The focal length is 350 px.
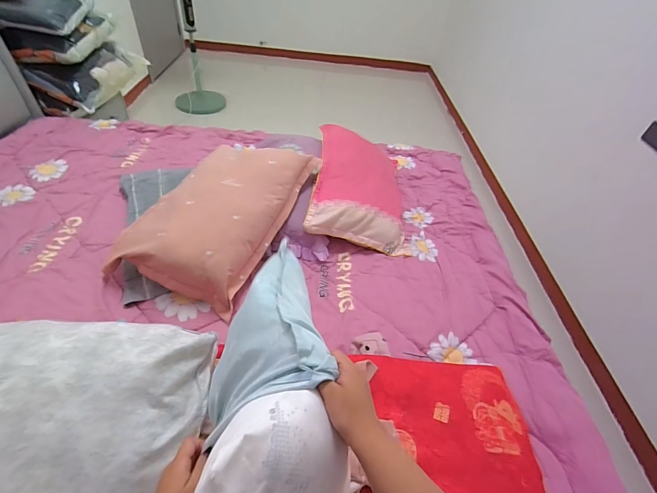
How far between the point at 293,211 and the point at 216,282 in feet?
1.232

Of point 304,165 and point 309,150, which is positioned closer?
point 304,165

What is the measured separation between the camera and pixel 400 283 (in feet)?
3.648

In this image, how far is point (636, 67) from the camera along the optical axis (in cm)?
151.2

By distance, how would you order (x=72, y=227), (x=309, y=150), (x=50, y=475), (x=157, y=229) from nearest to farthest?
(x=50, y=475) < (x=157, y=229) < (x=72, y=227) < (x=309, y=150)

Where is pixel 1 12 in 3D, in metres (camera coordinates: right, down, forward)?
(-1.327, -0.950, 1.406)

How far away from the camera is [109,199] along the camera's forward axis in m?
1.264

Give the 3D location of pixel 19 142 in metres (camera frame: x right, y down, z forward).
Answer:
(-1.282, -0.431, 1.437)

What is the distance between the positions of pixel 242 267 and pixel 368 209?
468 millimetres

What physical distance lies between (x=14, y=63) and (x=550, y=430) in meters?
2.323

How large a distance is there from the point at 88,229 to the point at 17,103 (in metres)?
0.864

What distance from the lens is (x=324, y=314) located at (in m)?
1.028

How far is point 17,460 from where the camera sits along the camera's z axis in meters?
0.505

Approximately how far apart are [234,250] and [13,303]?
24.34 inches

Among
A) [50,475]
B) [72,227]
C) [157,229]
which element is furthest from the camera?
[72,227]

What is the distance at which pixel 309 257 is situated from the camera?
117.0 cm

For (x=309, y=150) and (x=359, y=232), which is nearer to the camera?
(x=359, y=232)

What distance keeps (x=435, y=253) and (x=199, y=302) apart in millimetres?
798

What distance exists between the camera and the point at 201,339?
0.706 m

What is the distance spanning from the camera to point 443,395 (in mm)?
824

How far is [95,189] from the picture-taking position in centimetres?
130.8

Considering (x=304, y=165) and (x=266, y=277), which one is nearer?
(x=266, y=277)

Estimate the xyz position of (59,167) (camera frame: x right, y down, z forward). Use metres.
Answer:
(-1.059, -0.313, 1.364)
